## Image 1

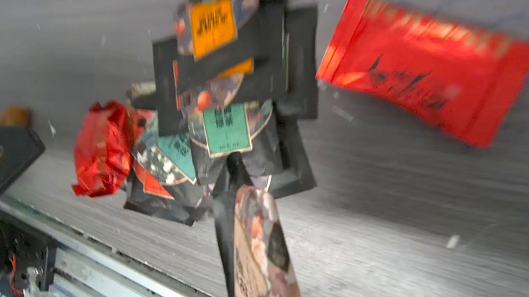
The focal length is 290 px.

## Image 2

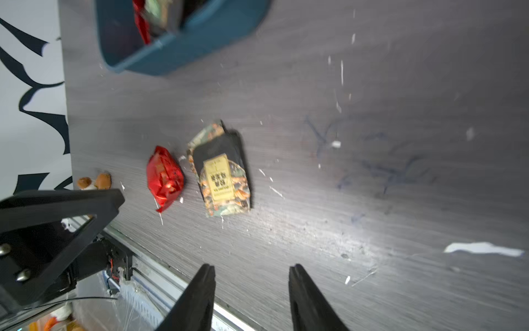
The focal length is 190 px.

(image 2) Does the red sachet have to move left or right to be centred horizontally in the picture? Right.
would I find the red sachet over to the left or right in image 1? Right.
